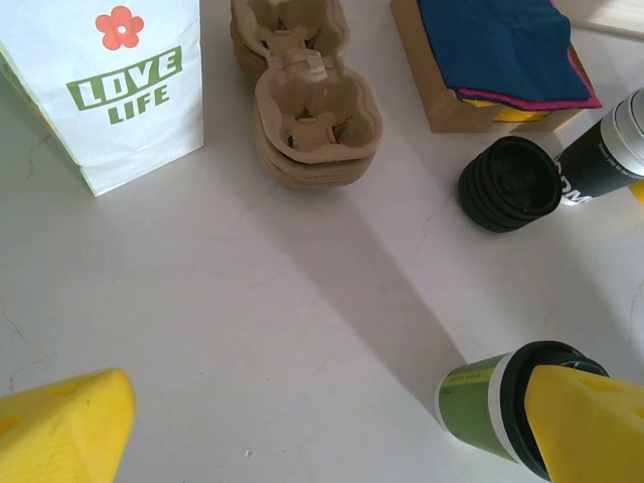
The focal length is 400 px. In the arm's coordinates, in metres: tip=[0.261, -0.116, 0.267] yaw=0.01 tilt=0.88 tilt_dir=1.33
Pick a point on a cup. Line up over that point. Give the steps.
Cup: pixel (481, 403)
Where the gripper would land: (240, 400)
Error right in the picture: about 0.162 m
Error up in the picture: about -0.004 m
Picture right, in the arm's axes = (cos(yaw), sin(yaw)) = (cos(0.01), sin(0.01)) = (1.000, 0.010)
Picture up, in the arm's axes = (-sin(yaw), cos(yaw)) = (-0.010, 1.000)
Move = error right * picture right + error up * picture up = 0.162 * (1.000, 0.010) + (-0.004) * (-0.010, 1.000) = (0.162, -0.002) m
Target = tip + move = (0.261, -0.116) + (0.162, -0.002) = (0.423, -0.118) m
Length of the move = sqrt(0.162^2 + (-0.002)^2) = 0.162 m
Lined up to begin with (within 0.02 m)? 0.162 >= 0.02, so no
